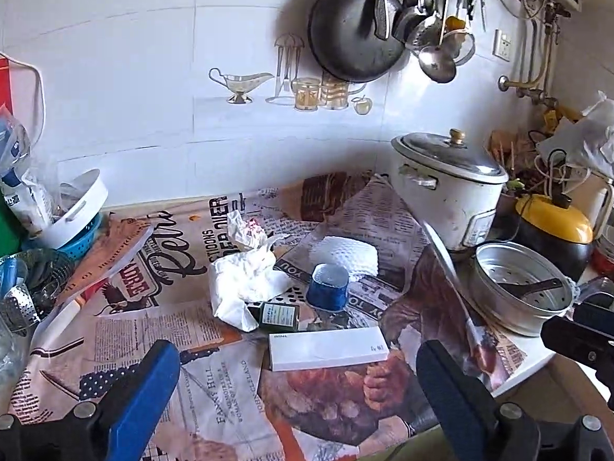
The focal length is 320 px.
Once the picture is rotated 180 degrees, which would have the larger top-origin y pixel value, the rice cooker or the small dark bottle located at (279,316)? the rice cooker
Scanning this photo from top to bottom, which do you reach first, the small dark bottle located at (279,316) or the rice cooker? the rice cooker
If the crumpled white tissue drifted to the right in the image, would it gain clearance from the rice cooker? no
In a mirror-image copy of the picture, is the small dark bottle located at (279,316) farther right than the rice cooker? yes
